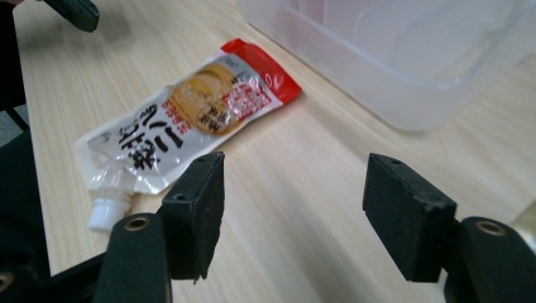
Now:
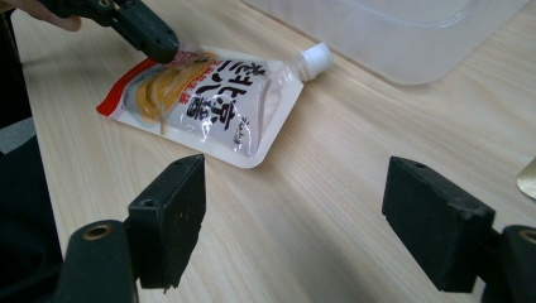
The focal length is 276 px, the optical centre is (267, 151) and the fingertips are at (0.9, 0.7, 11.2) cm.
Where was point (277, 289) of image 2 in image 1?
out of view
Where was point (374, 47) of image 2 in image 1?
[376, 92]
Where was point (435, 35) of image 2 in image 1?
[434, 94]
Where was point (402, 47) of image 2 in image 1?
[402, 98]
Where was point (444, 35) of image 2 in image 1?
[442, 95]
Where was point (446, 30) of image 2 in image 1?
[444, 91]
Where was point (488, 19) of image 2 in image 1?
[485, 75]
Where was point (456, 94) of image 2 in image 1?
[450, 143]
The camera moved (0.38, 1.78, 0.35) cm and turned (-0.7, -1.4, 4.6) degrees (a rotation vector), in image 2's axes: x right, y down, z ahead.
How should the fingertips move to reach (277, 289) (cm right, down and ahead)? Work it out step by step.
Same point in image 1: out of view, so can't triangulate
Depth ≈ 12.9 cm
Right of the camera = (x - centre x) * depth / focal length = (277 - 267) * 12.9 / 276 = 0.5 cm
Down from the camera = (y - centre y) * depth / focal length = (289 - 151) * 12.9 / 276 = 6.5 cm
Offset = (right, down, depth) - fingertips = (0.5, 6.5, 12.9) - (0.9, 0.7, 11.2) = (-0.4, 5.8, 1.7) cm
Would closing now pinch that exact spot? no
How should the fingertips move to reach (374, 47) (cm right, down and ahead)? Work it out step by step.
Same point in image 1: (376, 92)
Lens distortion: small
Corrected for the turn = (376, 92) rotated by (0.7, 1.4, -4.6) degrees = (379, 79)
Disparity in y = 79 - 47 = 32 px
Pixels from centre = 79 - 151 = -72 px
Depth = (focal length * move down - pixels from centre * move ahead) / disparity = (276 * 1.78 - (-72) * 0.35) / 32 = (491.28 - (-25.2)) / 32 = 516.48 / 32 = 16.1 cm
Right of the camera = (x - centre x) * depth / focal length = (374 - 267) * 16.1 / 276 = 6.2 cm
Down from the camera = (y - centre y) * depth / focal length = (47 - 151) * 16.1 / 276 = -6.1 cm
Offset = (right, down, depth) - fingertips = (6.2, -6.1, 16.1) - (0.9, 0.7, 11.2) = (5.3, -6.8, 4.9) cm
Would closing now pinch that exact spot? no
